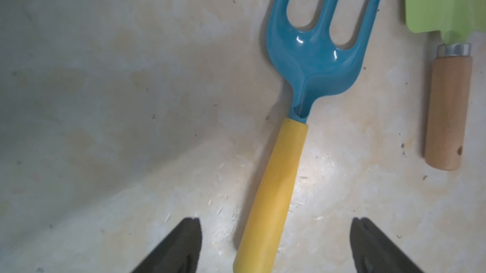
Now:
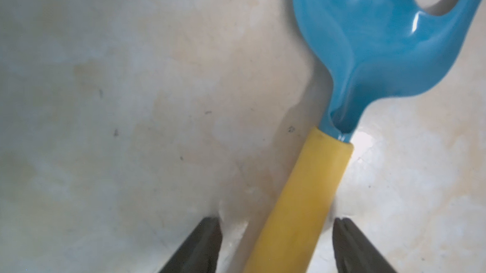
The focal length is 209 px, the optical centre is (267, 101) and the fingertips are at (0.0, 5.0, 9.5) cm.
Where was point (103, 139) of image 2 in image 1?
[144, 120]
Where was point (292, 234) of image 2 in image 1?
[277, 186]
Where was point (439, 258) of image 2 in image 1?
[364, 210]
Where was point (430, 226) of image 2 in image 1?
[356, 186]
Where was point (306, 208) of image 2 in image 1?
[284, 168]
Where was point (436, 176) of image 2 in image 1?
[357, 151]
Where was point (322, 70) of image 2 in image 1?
[285, 83]
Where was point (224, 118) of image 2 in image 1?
[225, 109]
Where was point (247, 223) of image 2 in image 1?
[237, 181]
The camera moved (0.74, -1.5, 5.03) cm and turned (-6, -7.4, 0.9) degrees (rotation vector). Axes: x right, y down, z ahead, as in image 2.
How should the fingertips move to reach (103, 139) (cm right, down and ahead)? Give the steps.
Same point in image 1: (144, 120)
Lens distortion: small
Without the rotation = (144, 120) rotated by (6, 7.4, -0.9) degrees = (179, 99)
Parallax in x = 179 − 103 = 76 px
Pixels from centre = 179 − 267 = -88 px
Depth = (focal length × move right − pixels from centre × move ahead) / parallax = (209 × 0.74 − (-88) × 5.03) / 76 = (154.66 − (-442.64)) / 76 = 597.3 / 76 = 7.9 cm
Right of the camera = (x − centre x) × depth / focal length = (103 − 267) × 7.9 / 209 = -6.2 cm
Down from the camera = (y − centre y) × depth / focal length = (139 − 101) × 7.9 / 209 = 1.4 cm
From the fingertips = (right, down, depth) − fingertips = (-6.2, 1.4, 7.9) − (0.0, 5.0, 9.5) = (-6.2, -3.6, -1.6) cm
If I closed now, would that point be between the fingertips? no
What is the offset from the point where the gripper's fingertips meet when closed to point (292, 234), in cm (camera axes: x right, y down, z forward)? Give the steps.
Same point in image 1: (277, 186)
Lens distortion: small
Without the rotation = (277, 186) rotated by (6, 7.4, -0.9) degrees = (305, 162)
Parallax in y = 162 − 234 = -72 px
Pixels from centre = 162 − 101 = 61 px
Depth = (focal length × move down − pixels from centre × move ahead) / parallax = (209 × (-1.5) − 61 × 5.03) / (-72) = (-313.5 − 306.83) / (-72) = -620.33 / (-72) = 8.6 cm
Right of the camera ≈ 1.0 cm
Down from the camera ≈ 5.1 cm
From the fingertips = (right, down, depth) − fingertips = (1.0, 5.1, 8.6) − (0.0, 5.0, 9.5) = (1.0, 0.1, -0.9) cm
If I closed now, would that point be between the fingertips? yes
